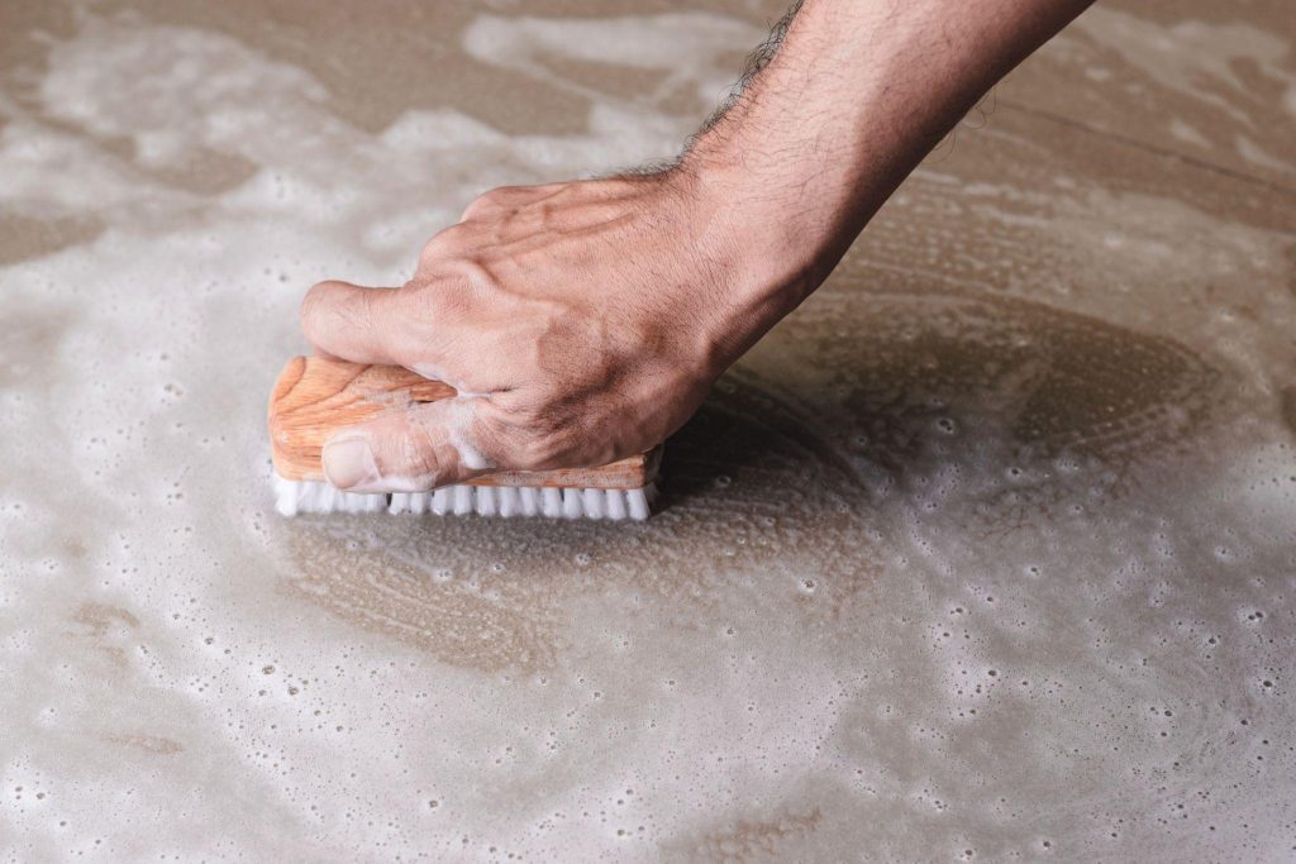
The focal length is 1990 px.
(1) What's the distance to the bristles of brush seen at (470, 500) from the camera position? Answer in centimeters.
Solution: approx. 68.1 cm
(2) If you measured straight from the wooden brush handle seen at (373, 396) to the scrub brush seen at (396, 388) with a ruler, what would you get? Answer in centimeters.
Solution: approx. 0.8 cm
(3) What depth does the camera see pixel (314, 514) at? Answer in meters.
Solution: approx. 0.686 m
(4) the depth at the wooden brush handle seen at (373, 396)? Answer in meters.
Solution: approx. 0.651 m
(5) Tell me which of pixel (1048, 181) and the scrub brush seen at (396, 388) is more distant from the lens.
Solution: pixel (1048, 181)
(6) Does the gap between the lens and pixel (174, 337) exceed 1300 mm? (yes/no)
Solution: no
